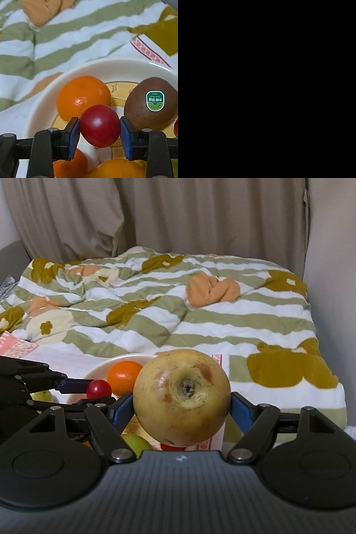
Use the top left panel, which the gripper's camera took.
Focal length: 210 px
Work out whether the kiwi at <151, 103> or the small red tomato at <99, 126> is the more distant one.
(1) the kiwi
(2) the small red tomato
(1) the kiwi
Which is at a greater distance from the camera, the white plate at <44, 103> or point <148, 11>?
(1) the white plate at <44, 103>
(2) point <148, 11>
(2) point <148, 11>
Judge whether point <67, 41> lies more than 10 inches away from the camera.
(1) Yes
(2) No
(1) Yes
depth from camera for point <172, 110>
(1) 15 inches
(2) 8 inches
(2) 8 inches
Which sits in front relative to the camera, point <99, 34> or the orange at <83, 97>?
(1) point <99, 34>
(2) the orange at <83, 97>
(2) the orange at <83, 97>
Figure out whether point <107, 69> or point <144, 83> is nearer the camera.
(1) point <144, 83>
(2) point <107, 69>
(1) point <144, 83>
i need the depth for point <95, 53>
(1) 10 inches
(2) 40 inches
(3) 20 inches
(3) 20 inches
